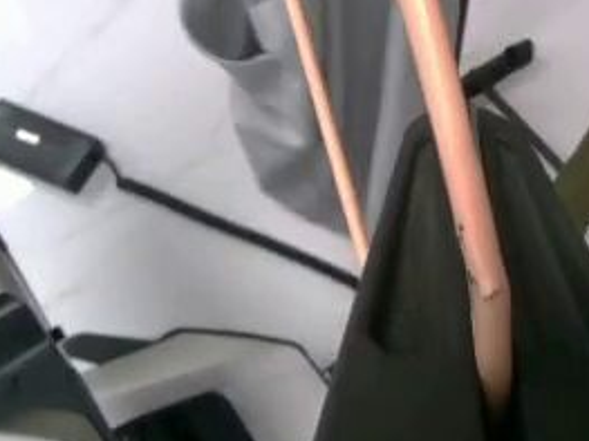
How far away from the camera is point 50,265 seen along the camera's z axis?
4.147ft

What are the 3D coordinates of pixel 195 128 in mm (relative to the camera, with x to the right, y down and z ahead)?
(-177, -170, 1353)

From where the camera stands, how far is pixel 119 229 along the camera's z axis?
4.194 ft

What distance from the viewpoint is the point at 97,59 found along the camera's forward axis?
4.700 feet

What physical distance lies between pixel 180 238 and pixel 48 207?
23.6 centimetres

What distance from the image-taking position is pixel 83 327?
1.217 metres

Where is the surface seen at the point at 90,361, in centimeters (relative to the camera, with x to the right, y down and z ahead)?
(-24.6, 17.1, 95.5)

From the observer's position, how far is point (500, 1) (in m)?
1.409

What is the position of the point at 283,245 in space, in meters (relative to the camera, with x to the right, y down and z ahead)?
(-0.016, 0.039, 1.247)

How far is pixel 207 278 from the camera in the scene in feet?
4.050

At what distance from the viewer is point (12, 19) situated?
4.872 ft

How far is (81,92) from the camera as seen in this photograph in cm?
140.2

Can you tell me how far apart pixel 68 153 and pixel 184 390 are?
0.554 meters

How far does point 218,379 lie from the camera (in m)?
0.917

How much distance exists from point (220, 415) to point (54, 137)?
63.5 cm
